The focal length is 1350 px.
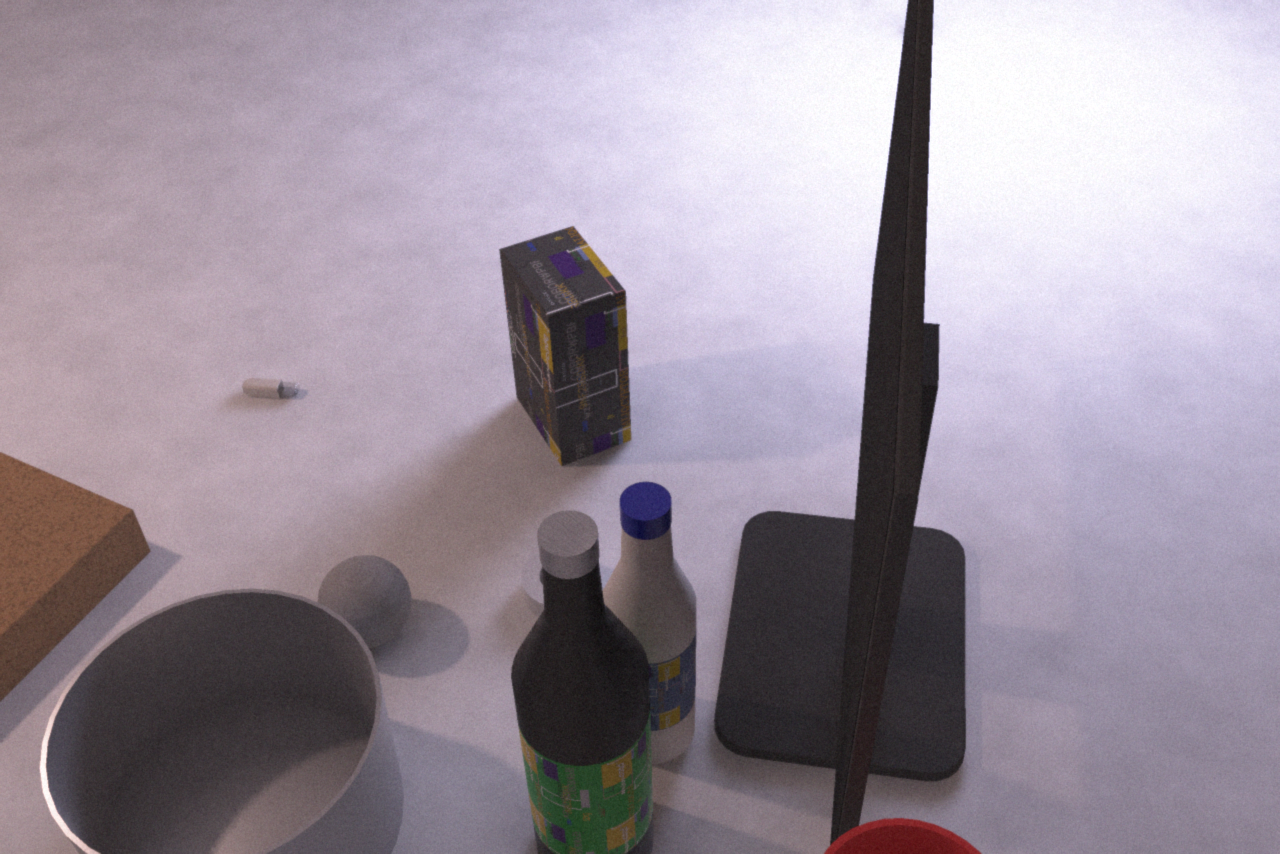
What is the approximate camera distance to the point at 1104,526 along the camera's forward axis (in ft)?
3.457

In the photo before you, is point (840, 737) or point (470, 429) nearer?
point (840, 737)

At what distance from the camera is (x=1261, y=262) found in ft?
4.214

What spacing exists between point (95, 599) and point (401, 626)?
243 millimetres

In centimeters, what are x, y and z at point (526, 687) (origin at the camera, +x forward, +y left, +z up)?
(72.3, 6.1, -14.0)

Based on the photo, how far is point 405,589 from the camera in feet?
3.169

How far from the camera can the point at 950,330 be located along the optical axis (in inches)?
48.18

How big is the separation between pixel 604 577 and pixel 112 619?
0.369 meters

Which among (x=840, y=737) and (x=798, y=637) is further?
(x=798, y=637)

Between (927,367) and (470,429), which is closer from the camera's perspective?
(927,367)

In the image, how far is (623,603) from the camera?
2.659 feet

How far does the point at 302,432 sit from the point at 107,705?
33.5cm

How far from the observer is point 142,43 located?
163.3cm

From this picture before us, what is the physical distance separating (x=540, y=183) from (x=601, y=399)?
402mm

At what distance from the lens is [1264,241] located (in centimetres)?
130.7

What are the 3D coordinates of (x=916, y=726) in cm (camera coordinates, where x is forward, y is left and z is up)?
(91.7, -18.8, -20.3)

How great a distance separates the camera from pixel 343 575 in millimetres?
951
